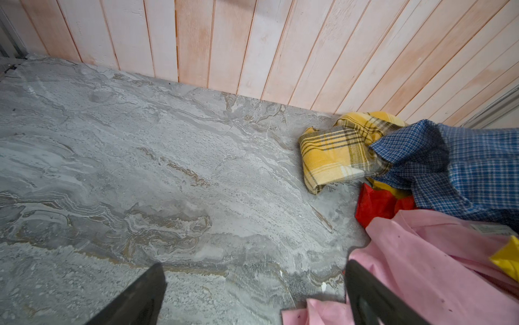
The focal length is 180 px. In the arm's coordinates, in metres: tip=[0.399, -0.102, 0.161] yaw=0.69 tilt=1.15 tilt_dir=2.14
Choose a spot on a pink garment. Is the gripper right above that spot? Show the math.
Pink garment: at (426, 254)
Spot straight below the gripper: (219, 299)
Gap right in the picture ≈ 0.223 m
Gap up in the picture ≈ 0.036 m
Picture right, in the arm's axes = (cos(yaw), sin(yaw)) = (cos(0.69), sin(0.69)) = (0.771, 0.637)
Picture up, in the arm's axes = (-sin(yaw), cos(yaw)) = (-0.637, 0.771)
Move = gap right × picture right + gap up × picture up = 0.223 × (0.771, 0.637) + 0.036 × (-0.637, 0.771) = (0.149, 0.170) m
Goal = tip + move = (0.399, -0.102) + (0.149, 0.170) = (0.548, 0.068) m
Length of the move = √(0.149² + 0.170²) = 0.226 m
Lined up (within 0.02 m)? 0.226 ≥ 0.02, so no
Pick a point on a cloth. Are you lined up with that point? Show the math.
Cloth: at (338, 156)
Spot straight below the gripper: (219, 299)
Gap right in the picture ≈ 0.180 m
Gap up in the picture ≈ 0.193 m
Picture right, in the arm's axes = (cos(yaw), sin(yaw)) = (cos(0.69), sin(0.69)) = (0.771, 0.637)
Picture up, in the arm's axes = (-sin(yaw), cos(yaw)) = (-0.637, 0.771)
Move = gap right × picture right + gap up × picture up = 0.180 × (0.771, 0.637) + 0.193 × (-0.637, 0.771) = (0.016, 0.263) m
Goal = tip + move = (0.399, -0.102) + (0.016, 0.263) = (0.415, 0.161) m
Length of the move = √(0.016² + 0.263²) = 0.263 m
Lined up (within 0.02 m)? 0.263 ≥ 0.02, so no
